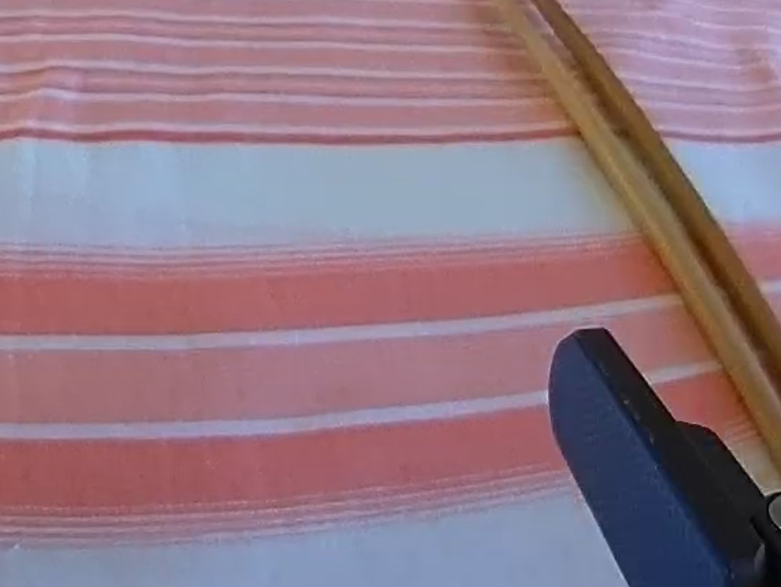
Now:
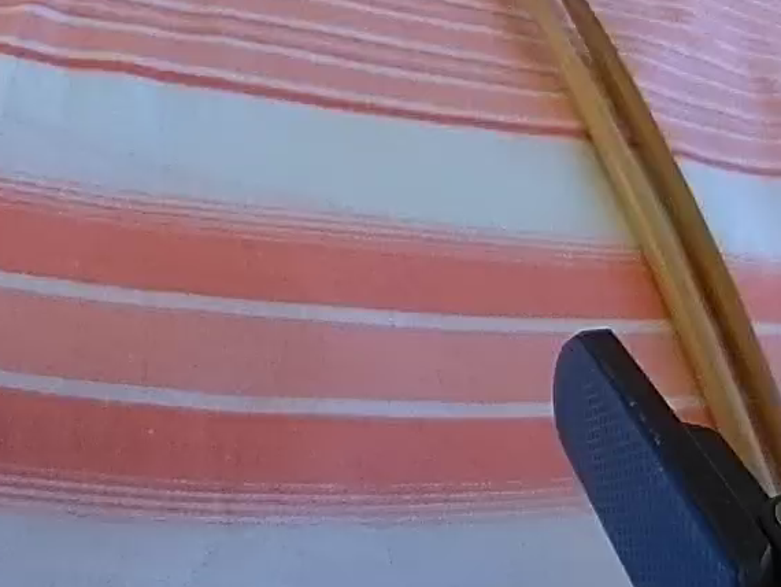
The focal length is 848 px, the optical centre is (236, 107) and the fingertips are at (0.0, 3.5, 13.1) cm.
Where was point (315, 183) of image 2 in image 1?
[327, 216]
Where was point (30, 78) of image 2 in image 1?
[55, 157]
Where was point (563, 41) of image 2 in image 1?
[543, 48]
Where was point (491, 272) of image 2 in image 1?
[499, 274]
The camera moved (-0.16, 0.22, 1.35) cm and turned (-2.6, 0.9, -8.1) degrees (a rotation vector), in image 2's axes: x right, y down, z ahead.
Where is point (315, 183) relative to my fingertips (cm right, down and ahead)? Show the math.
Same point in image 1: (327, 216)
Lens distortion: small
Corrected for the turn = (327, 216) rotated by (2.6, -0.9, 8.1) degrees = (300, 188)
Disparity in x = 300 − 315 = -15 px
Pixels from centre = 300 − 236 = 64 px
Depth = (focal length × move right − pixels from centre × move ahead) ÷ disparity = (848 × (-0.16) − 64 × 1.35) ÷ (-15) = (-135.68 − 86.4) ÷ (-15) = -222.08 ÷ (-15) = 14.8 cm
Right of the camera = (x − centre x) × depth ÷ focal length = (315 − 236) × 14.8 ÷ 848 = 1.4 cm
Down from the camera = (y − centre y) × depth ÷ focal length = (183 − 107) × 14.8 ÷ 848 = 1.3 cm
Offset = (right, down, depth) − fingertips = (1.4, 1.3, 14.8) − (0.0, 3.5, 13.1) = (1.4, -2.2, 1.7) cm
Would the fingertips close on that exact spot? no
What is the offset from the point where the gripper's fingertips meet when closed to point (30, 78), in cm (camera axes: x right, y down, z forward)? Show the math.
Same point in image 1: (55, 157)
Lens distortion: small
Corrected for the turn = (55, 157) rotated by (2.6, -0.9, 8.1) degrees = (39, 92)
Disparity in y = 92 − 78 = 14 px
Pixels from centre = 92 − 107 = -15 px
Depth = (focal length × move down − pixels from centre × move ahead) ÷ disparity = (848 × 0.22 − (-15) × 1.35) ÷ 14 = (186.56 − (-20.25)) ÷ 14 = 206.81 ÷ 14 = 14.8 cm
Right of the camera = (x − centre x) × depth ÷ focal length = (30 − 236) × 14.8 ÷ 848 = -3.6 cm
Down from the camera = (y − centre y) × depth ÷ focal length = (78 − 107) × 14.8 ÷ 848 = -0.5 cm
Offset = (right, down, depth) − fingertips = (-3.6, -0.5, 14.8) − (0.0, 3.5, 13.1) = (-3.6, -4.0, 1.7) cm
Would the fingertips close on that exact spot? no
